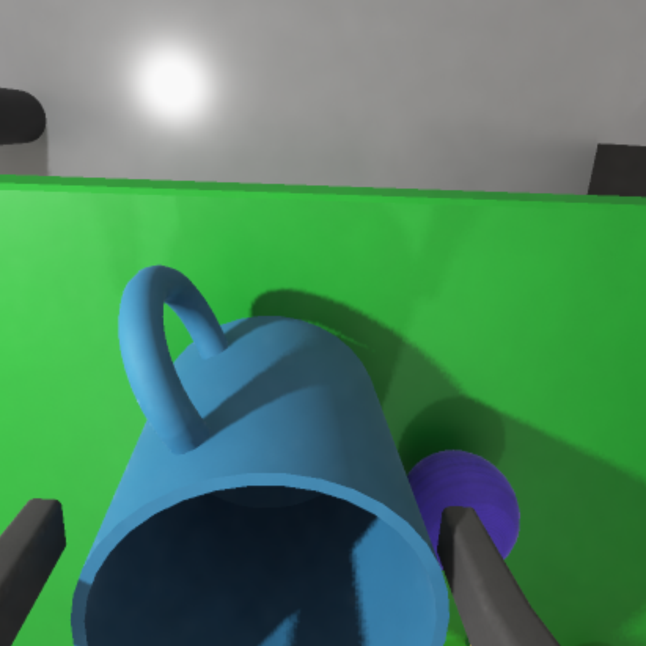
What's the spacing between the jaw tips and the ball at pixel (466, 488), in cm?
8.5 cm
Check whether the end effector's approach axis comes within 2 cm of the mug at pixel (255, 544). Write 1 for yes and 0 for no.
0
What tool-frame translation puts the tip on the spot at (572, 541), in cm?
13.3 cm right; 7.9 cm down; 7.9 cm forward
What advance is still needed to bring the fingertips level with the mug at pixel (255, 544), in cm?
5.2 cm
